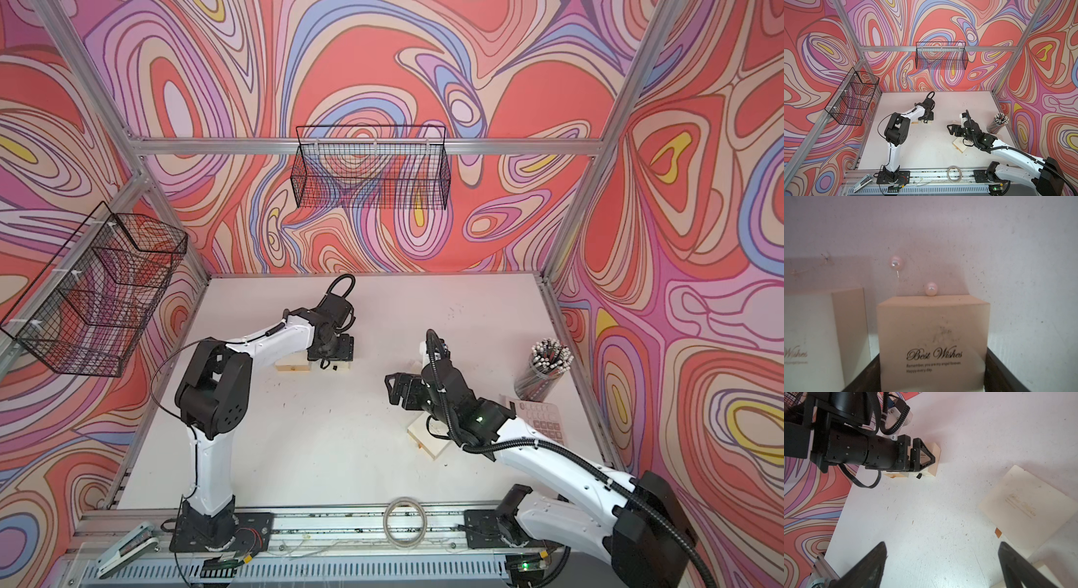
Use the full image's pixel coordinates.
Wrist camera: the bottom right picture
From the fingertips, the distance to the flat cream box seen at <1028, 506> comes to 14.8 cm.
